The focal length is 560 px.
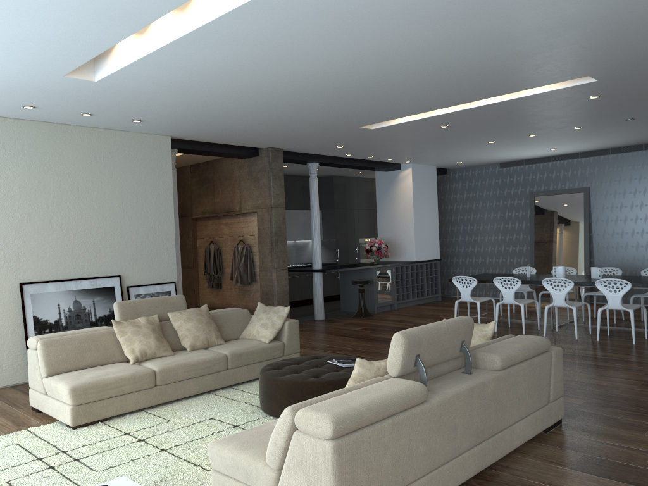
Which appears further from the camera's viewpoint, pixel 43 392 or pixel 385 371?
pixel 43 392

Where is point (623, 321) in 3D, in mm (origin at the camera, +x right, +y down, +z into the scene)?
(4678, 1230, 8761)

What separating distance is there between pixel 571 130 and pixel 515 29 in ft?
16.6

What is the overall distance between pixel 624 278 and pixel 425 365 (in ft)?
19.9

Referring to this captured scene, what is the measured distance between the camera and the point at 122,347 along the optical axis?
17.5 ft

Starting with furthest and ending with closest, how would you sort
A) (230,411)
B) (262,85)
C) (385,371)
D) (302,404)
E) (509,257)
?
(509,257), (262,85), (230,411), (385,371), (302,404)

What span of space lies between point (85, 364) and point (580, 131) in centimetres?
775

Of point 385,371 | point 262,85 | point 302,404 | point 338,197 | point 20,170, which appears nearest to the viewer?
point 302,404

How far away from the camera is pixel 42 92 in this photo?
5356 millimetres

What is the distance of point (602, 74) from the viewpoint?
556cm

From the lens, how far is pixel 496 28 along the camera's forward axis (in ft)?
13.6

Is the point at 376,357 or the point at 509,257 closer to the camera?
the point at 376,357

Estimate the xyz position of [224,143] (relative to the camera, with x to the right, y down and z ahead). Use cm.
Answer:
(-150, -151, 849)

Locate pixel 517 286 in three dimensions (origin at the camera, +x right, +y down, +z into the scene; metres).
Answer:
(2.79, 0.63, 8.09)

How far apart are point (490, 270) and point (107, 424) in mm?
9702

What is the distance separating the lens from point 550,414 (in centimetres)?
410

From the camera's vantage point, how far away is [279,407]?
4.59 meters

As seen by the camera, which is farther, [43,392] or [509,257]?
[509,257]

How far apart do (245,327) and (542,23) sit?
14.2 feet

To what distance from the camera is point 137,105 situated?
6.01 meters

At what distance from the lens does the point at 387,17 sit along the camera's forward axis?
387cm

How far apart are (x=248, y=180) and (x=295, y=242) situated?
425 centimetres

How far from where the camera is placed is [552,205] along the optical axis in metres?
11.5
